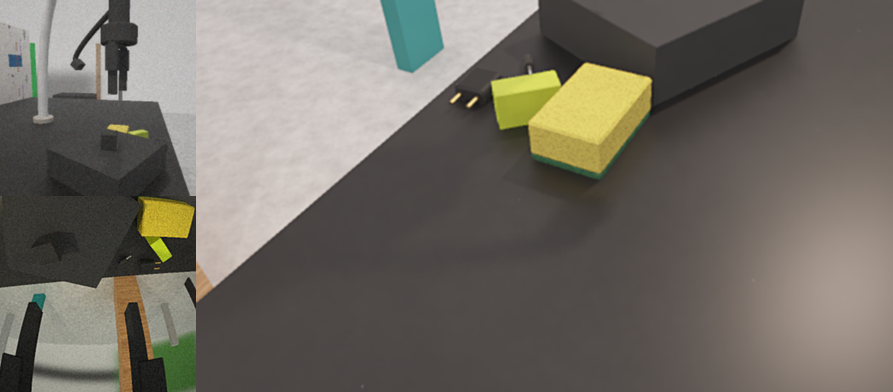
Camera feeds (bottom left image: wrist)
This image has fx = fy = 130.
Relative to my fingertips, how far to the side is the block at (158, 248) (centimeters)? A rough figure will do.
Looks like 14 cm to the right.
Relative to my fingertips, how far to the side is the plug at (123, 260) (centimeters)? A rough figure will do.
Looks like 8 cm to the right.
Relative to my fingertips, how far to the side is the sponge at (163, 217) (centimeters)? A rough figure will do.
Looks like 13 cm to the right.
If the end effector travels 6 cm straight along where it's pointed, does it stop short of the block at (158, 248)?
Yes.
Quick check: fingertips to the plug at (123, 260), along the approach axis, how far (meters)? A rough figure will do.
Around 0.17 m forward.
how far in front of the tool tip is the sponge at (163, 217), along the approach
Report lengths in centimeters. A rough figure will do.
The sponge at (163, 217): 14 cm.
